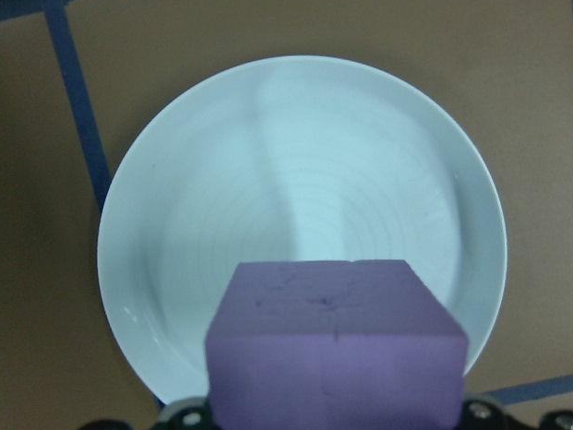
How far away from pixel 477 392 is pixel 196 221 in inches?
6.21

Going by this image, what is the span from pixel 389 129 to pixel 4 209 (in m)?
0.212

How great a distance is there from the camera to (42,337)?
24.3 cm

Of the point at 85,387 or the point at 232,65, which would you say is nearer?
the point at 232,65

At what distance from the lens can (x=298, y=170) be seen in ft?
0.749

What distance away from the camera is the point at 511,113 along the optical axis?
23.1 centimetres

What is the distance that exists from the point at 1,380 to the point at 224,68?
0.218 meters

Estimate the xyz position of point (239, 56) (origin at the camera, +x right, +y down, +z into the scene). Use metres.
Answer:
(-0.024, -0.082, 0.222)

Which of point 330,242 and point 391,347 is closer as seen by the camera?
point 391,347

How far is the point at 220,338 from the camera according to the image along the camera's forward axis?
106 mm

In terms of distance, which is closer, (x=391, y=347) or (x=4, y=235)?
(x=391, y=347)

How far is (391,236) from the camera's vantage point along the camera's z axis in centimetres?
23.4

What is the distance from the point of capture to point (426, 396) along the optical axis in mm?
111

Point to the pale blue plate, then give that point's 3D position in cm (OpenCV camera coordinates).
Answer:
(299, 159), at (0.7, -3.0, 22.7)

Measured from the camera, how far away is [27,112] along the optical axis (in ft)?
0.741

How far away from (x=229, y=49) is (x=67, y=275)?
151 millimetres

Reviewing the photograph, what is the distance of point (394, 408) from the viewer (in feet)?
0.365

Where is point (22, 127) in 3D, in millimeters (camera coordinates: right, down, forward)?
(-139, -46, 227)
